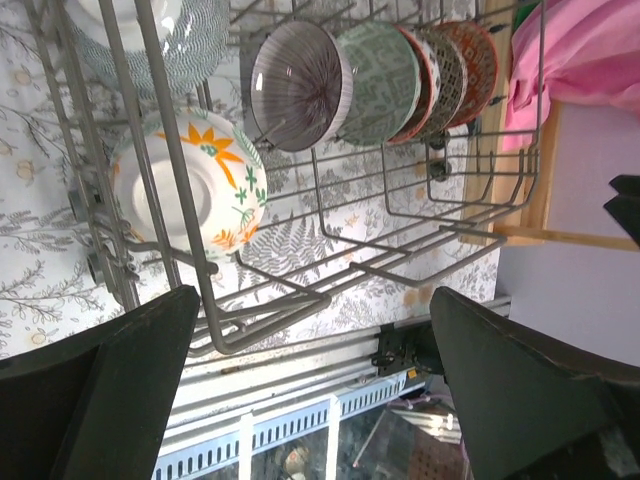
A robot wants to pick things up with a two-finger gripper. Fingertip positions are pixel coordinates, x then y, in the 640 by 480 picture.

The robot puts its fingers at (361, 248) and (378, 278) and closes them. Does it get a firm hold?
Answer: No

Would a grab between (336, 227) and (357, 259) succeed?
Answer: Yes

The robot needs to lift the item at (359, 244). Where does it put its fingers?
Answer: [[339, 229], [344, 259]]

